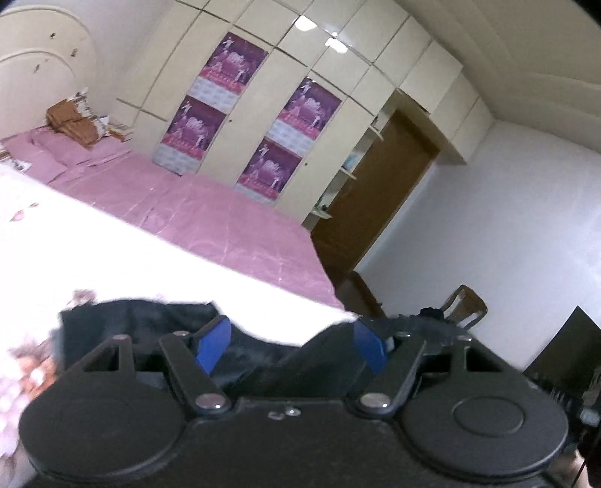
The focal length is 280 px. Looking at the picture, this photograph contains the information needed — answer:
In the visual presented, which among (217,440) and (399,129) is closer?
(217,440)

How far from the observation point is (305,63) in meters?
1.885

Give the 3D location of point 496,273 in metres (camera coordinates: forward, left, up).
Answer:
(2.073, -1.854, -0.182)

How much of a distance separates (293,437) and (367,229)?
3.497m

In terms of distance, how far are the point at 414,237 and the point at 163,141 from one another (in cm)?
282.3

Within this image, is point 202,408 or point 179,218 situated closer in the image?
point 202,408

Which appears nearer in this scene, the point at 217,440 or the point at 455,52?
the point at 217,440

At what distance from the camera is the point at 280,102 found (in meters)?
2.037

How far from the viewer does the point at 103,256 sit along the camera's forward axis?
1.178 feet

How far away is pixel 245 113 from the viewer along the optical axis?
79.69 inches

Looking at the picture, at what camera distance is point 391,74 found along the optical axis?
201.8 centimetres

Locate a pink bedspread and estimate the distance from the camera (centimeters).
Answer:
(210,210), 141.7 centimeters

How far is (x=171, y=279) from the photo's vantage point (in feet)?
1.399

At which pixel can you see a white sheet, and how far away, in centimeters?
[150, 270], 40.9 centimeters

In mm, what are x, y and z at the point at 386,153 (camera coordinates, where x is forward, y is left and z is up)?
(2912, -1051, 1136)

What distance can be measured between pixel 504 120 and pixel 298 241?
9.369ft

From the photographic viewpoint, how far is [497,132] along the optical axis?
235.4 cm

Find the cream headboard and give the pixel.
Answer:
(41, 56)

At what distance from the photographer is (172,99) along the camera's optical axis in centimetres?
181.7

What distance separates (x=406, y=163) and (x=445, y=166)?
0.531m
